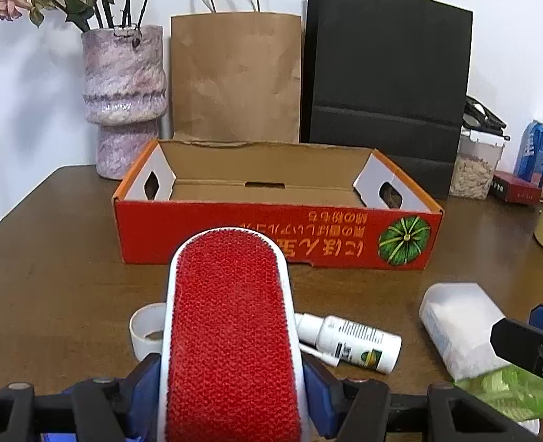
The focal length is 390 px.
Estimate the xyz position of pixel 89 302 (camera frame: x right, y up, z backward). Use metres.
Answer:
(-0.159, -0.069, -0.309)

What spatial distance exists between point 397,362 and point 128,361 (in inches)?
8.06

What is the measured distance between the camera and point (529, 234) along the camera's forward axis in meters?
0.535

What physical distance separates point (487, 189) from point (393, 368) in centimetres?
50.6

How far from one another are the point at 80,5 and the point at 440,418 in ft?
1.971

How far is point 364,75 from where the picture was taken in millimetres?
537

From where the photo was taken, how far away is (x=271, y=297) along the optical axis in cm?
15.3

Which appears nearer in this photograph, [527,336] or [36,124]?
[527,336]

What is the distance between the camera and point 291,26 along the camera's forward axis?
1.794ft

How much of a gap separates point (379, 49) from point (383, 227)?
0.304m

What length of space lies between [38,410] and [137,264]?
0.991 ft

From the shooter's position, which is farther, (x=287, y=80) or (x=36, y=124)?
(x=36, y=124)

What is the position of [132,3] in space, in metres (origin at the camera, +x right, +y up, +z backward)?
(-0.220, 0.374, -0.552)

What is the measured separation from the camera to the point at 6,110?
23.69 inches

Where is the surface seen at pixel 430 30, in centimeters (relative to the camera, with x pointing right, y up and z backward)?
(24.6, 29.4, -50.9)

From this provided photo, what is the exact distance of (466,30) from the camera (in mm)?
504

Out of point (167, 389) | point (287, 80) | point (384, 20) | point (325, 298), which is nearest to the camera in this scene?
point (167, 389)

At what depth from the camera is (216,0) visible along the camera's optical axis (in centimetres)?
56.8

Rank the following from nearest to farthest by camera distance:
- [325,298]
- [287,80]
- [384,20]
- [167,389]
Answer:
[167,389] < [325,298] < [384,20] < [287,80]

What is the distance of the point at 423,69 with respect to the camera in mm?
533

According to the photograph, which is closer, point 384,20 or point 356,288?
point 356,288

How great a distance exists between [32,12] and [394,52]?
0.513 metres

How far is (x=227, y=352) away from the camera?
0.132m
